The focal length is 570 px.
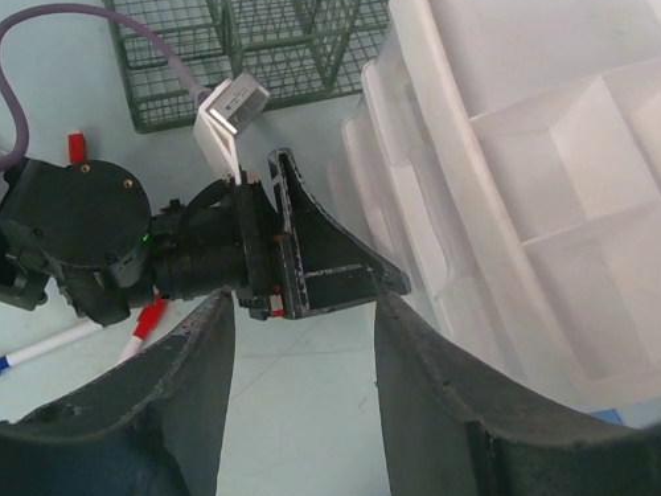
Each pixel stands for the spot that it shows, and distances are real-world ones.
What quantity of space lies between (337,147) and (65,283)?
0.27 m

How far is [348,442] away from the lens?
0.42 m

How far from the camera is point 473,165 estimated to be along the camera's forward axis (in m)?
0.24

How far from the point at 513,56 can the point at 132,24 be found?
0.34m

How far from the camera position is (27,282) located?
12.83 inches

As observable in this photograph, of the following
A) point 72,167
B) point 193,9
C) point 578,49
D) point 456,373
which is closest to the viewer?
point 456,373

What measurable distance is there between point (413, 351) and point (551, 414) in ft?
0.10

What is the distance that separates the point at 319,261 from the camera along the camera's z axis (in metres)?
0.35

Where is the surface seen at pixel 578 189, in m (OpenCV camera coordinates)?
(0.117, -0.028, 0.272)

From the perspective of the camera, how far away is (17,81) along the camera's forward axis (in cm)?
47.1

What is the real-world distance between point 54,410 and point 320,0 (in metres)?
0.55

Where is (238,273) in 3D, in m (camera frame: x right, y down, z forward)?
(-0.055, 0.015, 0.340)

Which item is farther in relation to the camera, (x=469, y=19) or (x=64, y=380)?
(x=64, y=380)

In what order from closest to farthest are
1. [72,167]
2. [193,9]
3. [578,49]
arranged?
[72,167], [578,49], [193,9]

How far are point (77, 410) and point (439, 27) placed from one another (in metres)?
0.28

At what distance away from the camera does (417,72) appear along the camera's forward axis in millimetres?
280

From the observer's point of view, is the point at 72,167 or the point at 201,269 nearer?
the point at 72,167

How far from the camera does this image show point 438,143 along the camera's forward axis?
0.889ft

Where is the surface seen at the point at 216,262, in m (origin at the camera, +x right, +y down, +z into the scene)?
(-0.068, 0.008, 0.335)

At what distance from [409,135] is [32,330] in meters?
0.30

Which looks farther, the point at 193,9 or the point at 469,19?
the point at 193,9

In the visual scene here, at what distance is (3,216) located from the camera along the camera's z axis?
276 millimetres

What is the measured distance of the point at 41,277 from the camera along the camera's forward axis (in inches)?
13.05
